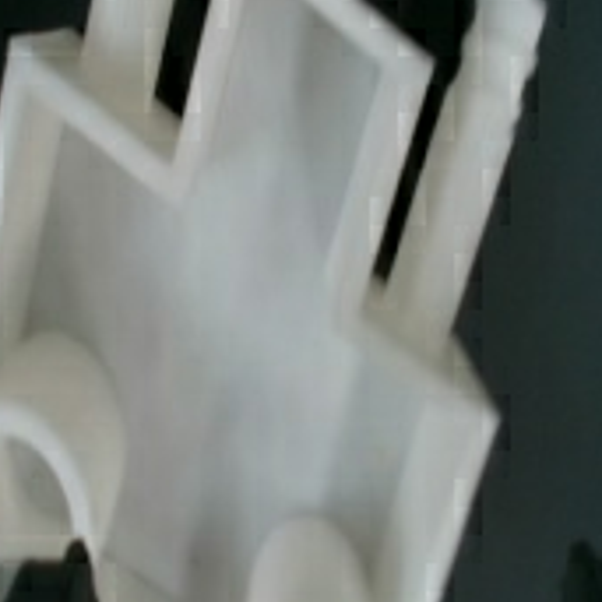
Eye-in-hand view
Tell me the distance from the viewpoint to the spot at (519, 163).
0.133 meters.
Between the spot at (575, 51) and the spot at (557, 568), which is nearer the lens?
The spot at (575, 51).
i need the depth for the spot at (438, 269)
0.120 meters.
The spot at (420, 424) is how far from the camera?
0.140 meters.
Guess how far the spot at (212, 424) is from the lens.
0.140 meters.
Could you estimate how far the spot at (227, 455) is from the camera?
0.141 meters.
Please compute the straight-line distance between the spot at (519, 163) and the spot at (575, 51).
0.018 meters.
